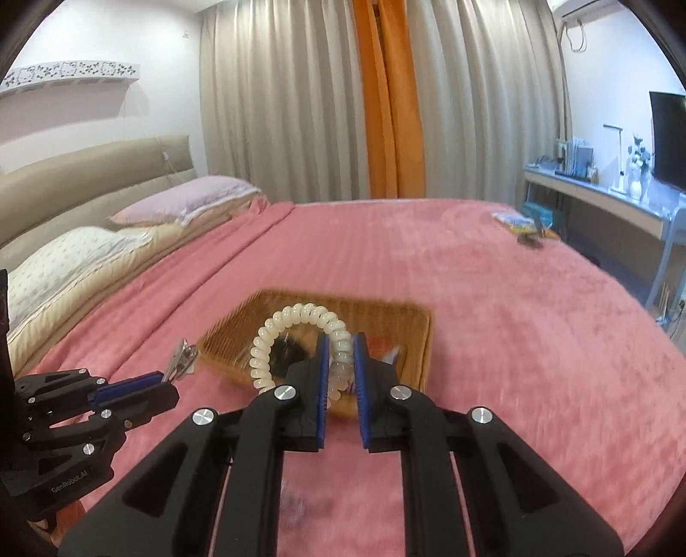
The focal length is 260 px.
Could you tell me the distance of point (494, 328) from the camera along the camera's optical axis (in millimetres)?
366

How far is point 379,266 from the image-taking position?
24.13 inches

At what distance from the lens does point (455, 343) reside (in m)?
0.35

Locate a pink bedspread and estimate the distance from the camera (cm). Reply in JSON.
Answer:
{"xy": [515, 343], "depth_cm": 32.8}

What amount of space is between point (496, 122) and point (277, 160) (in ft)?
5.74

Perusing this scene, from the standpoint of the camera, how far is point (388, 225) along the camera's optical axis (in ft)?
3.02

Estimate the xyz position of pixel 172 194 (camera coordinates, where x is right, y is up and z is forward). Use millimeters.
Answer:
(-705, 349, 893)

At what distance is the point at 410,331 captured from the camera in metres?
0.35

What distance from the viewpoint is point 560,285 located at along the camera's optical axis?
0.44 meters

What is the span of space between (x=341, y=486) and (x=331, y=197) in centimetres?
195.5

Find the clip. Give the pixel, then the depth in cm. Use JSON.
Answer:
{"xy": [182, 360], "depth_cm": 13.9}

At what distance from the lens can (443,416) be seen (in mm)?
69

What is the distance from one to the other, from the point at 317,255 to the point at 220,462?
0.67m

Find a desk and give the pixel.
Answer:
(600,197)

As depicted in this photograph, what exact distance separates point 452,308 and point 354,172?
5.433 ft

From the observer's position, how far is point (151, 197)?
878 mm

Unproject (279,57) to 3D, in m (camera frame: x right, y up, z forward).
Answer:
(-0.484, 1.717, 1.477)

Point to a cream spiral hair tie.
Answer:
[270, 337]

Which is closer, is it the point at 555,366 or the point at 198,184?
the point at 555,366

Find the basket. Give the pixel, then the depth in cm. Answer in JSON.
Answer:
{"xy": [412, 326], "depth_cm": 35.0}

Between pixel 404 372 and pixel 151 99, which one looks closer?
pixel 404 372

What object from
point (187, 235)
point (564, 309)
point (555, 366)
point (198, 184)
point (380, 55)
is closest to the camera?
point (555, 366)
